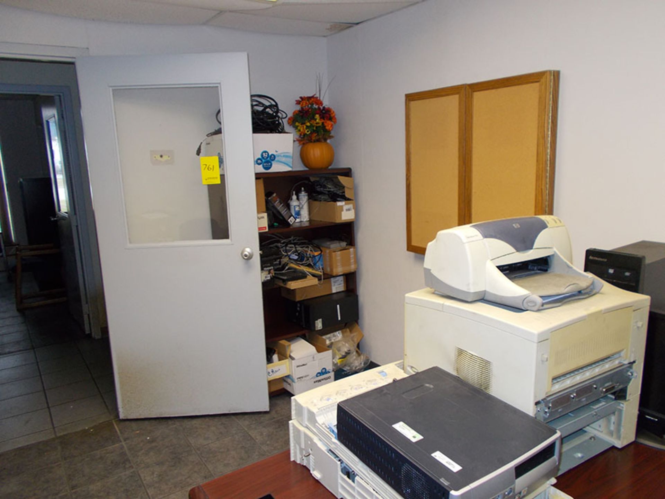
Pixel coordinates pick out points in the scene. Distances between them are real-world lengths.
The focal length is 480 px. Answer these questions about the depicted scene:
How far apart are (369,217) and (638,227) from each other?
168 centimetres

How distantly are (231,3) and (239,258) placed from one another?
1328mm

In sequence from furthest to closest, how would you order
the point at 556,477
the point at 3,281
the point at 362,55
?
the point at 3,281 > the point at 362,55 > the point at 556,477

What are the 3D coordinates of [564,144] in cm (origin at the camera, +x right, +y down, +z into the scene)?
(100, -45, 207)

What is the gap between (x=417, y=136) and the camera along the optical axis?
2715 mm

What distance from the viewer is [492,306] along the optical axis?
1.26 metres

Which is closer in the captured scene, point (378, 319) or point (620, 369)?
point (620, 369)

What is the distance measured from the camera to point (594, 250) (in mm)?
1602

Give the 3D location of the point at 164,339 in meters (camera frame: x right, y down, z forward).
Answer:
(-0.96, 0.51, 2.75)

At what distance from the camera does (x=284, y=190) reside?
337 cm

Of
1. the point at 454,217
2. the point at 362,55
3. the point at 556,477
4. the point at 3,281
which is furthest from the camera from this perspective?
the point at 3,281

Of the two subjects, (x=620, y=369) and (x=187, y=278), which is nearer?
(x=620, y=369)

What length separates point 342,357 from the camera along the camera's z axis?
3.35 m

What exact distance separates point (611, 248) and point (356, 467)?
4.87 ft

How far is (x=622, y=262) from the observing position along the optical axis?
1.50 metres

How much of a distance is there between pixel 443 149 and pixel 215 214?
1317 millimetres

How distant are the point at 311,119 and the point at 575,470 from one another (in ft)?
8.12

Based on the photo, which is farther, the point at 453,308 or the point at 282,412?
the point at 282,412

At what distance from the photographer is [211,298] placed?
274 cm

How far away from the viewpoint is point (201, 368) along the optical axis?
2.80 m

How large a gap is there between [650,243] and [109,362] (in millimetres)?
3574

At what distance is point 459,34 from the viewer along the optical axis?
96.3 inches

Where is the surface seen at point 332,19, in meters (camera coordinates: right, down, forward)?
(0.00, -1.38, 2.89)
